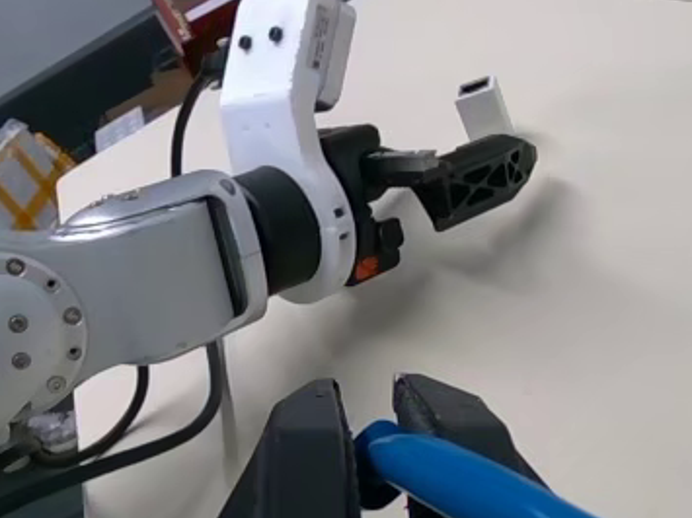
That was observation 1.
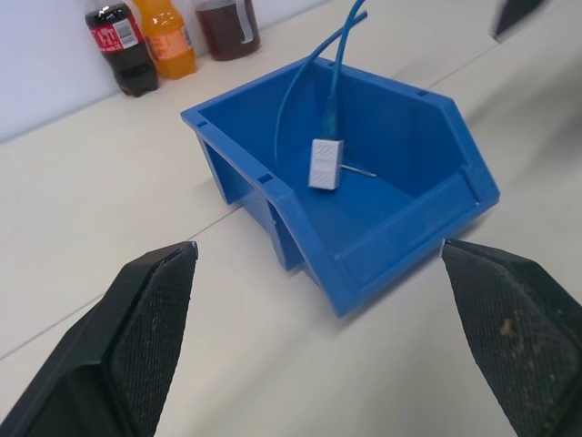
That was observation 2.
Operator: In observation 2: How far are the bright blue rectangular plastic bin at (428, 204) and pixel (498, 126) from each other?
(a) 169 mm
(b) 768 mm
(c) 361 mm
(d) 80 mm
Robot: a
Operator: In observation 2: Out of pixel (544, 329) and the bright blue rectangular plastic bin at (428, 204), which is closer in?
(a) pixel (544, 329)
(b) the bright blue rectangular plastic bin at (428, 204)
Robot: a
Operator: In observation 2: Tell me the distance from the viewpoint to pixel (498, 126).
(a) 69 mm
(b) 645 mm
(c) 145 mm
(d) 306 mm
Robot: d
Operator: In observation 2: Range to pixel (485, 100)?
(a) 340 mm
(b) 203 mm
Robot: a
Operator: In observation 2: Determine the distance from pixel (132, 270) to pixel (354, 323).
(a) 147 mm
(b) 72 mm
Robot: a
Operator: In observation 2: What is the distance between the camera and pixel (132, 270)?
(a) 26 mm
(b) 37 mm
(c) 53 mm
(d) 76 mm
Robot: d
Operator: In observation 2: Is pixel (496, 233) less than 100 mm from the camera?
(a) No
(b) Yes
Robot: a
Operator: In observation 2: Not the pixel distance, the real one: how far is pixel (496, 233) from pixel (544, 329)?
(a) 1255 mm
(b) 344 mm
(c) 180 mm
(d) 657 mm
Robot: c
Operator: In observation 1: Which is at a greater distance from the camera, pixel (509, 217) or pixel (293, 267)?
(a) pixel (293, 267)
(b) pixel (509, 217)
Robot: b
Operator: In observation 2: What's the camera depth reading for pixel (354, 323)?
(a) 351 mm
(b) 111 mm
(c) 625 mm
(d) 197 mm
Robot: d
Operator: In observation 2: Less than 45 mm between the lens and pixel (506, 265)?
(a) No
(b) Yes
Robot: a
